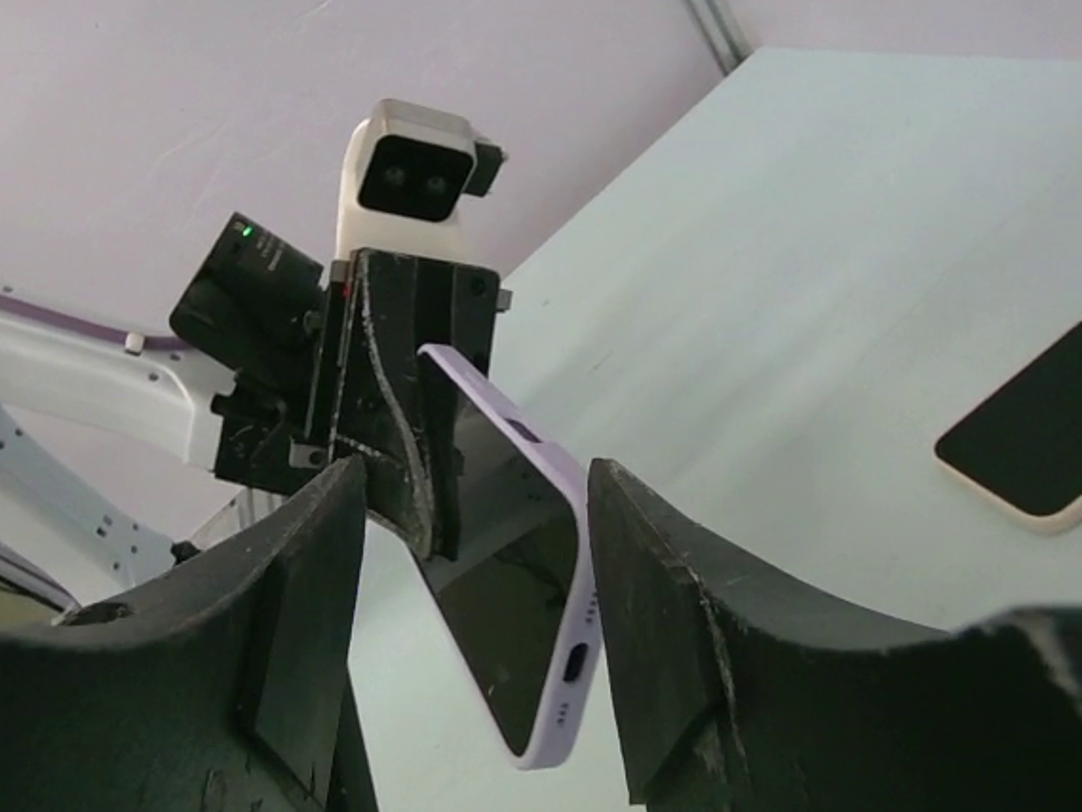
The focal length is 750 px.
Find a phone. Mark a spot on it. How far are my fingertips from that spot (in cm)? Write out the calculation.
Where the fingertips would meet: at (476, 471), depth ≈ 14.9 cm
Phone: at (518, 596), depth ≈ 19.1 cm
Ahead = object depth − fingertip depth = 19.1 − 14.9 = 4.2 cm
Right of the fingertips ≈ 1.0 cm
Down from the fingertips ≈ 3.7 cm
Distance = √(ahead² + right² + down²) = √(4.2² + 1.0² + 3.7²) = 5.7 cm
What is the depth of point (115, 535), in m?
0.529
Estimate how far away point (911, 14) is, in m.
0.604
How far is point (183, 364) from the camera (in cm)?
40.2
